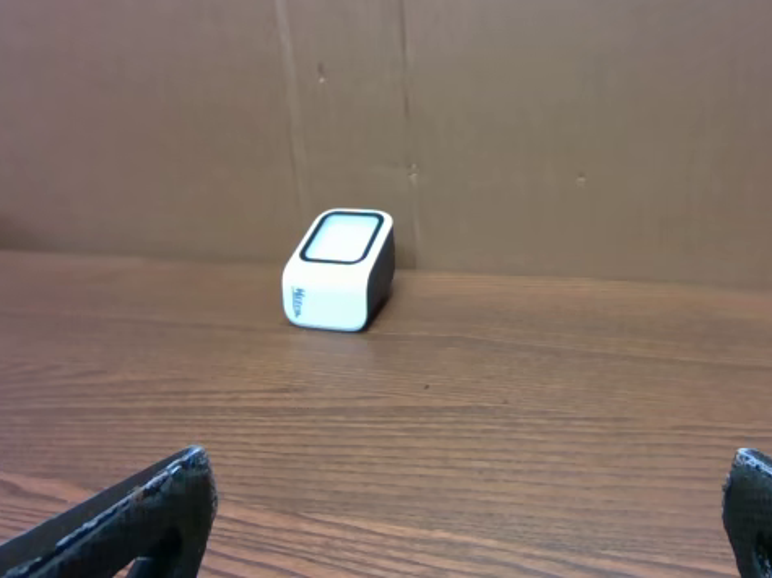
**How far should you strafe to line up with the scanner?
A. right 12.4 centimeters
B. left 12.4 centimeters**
B

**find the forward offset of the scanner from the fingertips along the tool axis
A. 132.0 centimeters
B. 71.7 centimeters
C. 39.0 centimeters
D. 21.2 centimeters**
C

